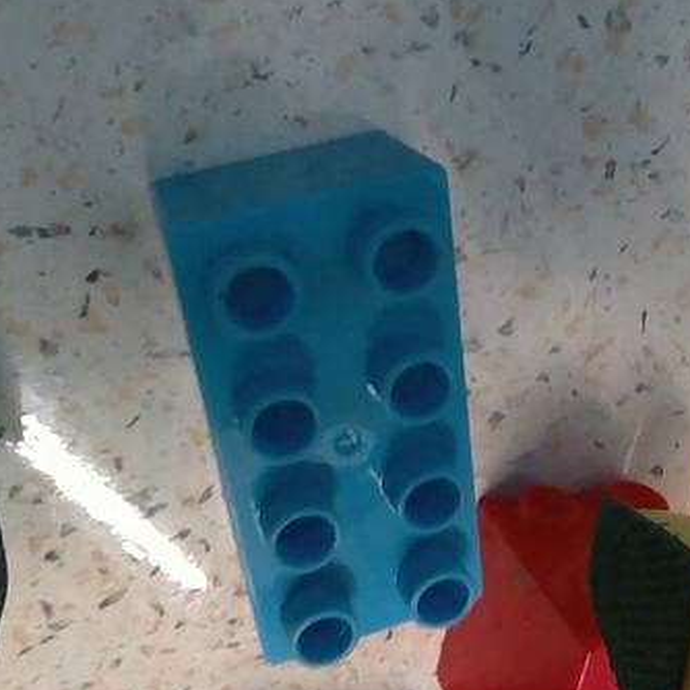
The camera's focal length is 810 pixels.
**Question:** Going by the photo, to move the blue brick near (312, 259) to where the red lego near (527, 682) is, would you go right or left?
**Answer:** right

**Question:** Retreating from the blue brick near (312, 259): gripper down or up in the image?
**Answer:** down

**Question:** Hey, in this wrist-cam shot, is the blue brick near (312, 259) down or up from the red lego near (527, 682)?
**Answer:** up

